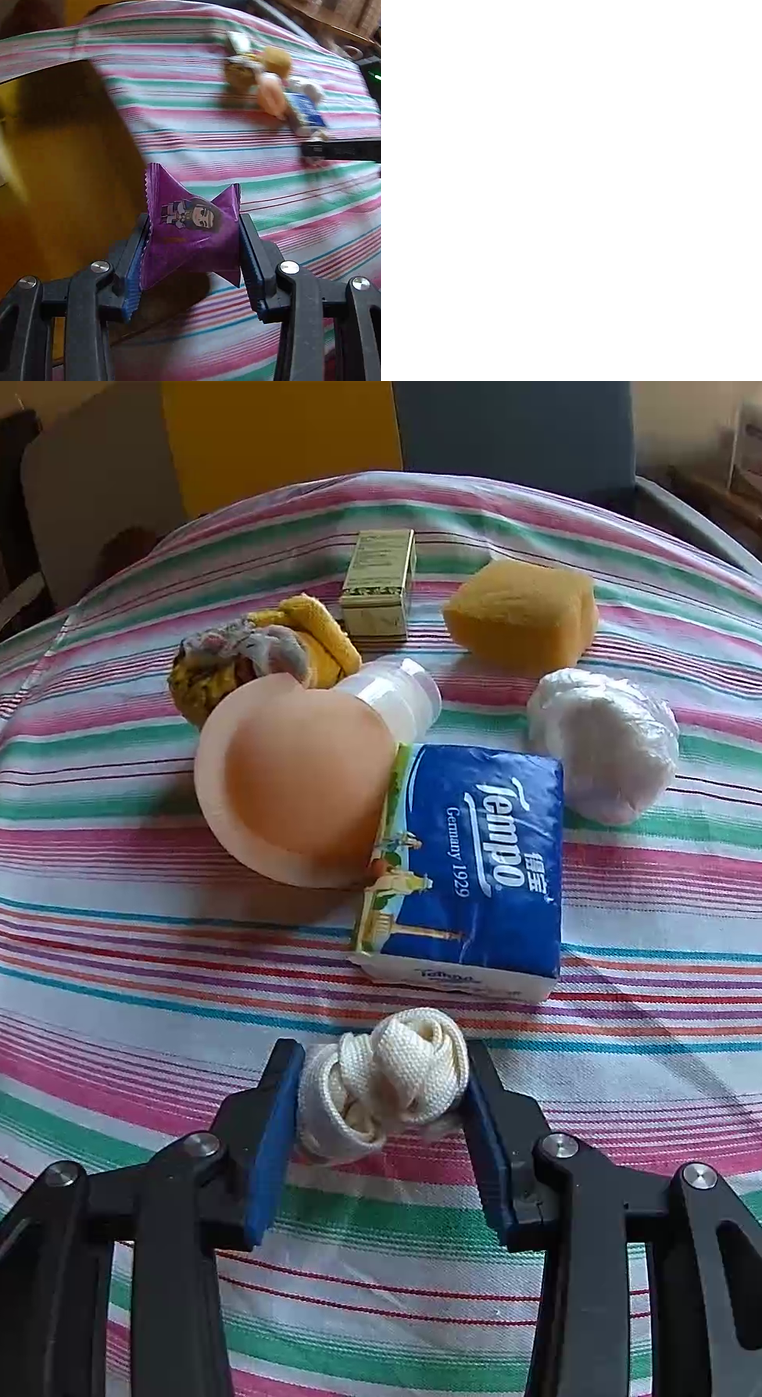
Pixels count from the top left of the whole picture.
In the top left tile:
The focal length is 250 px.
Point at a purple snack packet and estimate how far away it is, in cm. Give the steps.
Position in the image: (193, 229)
Endpoints: (149, 227), (239, 227)
Span in pixels = 239 - 149 = 90 px
Physical span ≈ 3.9 cm
Distance = focal length × physical span / span in pixels = 250 × 3.9 / 90 = 10.8 cm
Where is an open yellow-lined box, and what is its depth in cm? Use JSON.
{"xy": [58, 179], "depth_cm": 21.8}
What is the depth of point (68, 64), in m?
0.252
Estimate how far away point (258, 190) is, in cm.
26.1
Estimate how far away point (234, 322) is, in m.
0.166
